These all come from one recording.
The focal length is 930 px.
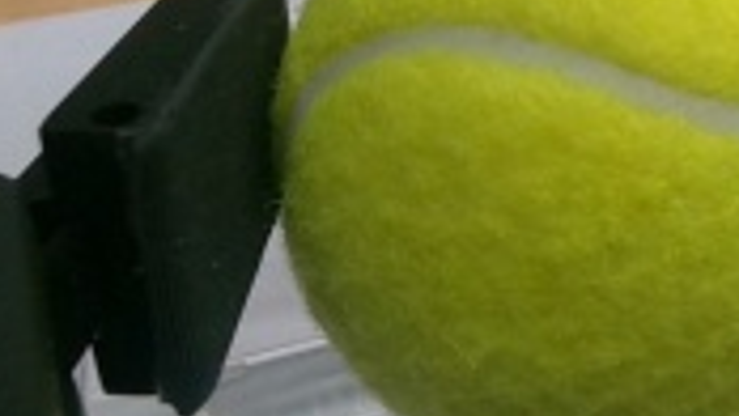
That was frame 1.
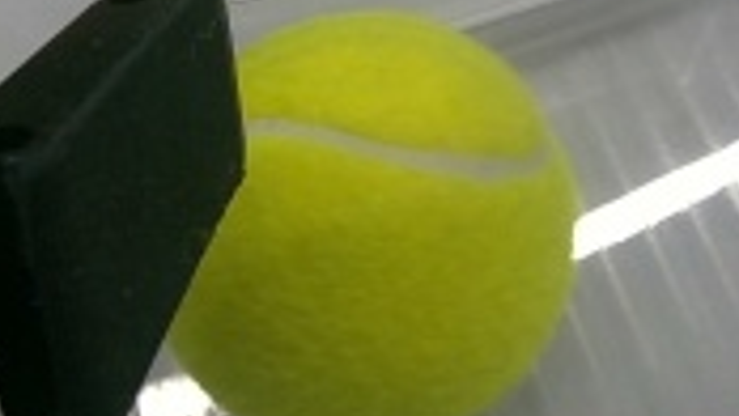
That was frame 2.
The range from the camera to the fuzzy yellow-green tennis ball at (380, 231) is twelve centimetres.
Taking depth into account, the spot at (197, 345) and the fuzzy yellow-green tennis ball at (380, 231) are three centimetres apart.
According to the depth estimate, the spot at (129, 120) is eight centimetres from the camera.
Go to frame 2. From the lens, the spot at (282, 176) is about thirteen centimetres away.
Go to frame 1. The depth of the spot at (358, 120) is nine centimetres.
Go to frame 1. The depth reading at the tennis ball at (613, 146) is seven centimetres.
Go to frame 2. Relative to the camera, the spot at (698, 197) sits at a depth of eighteen centimetres.
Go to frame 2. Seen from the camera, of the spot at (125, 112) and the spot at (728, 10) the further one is the spot at (728, 10).
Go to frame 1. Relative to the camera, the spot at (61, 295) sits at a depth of eight centimetres.
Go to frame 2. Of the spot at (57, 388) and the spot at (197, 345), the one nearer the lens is the spot at (57, 388).
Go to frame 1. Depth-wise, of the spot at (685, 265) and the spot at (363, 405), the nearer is the spot at (685, 265).
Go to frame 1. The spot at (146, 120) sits eight centimetres from the camera.
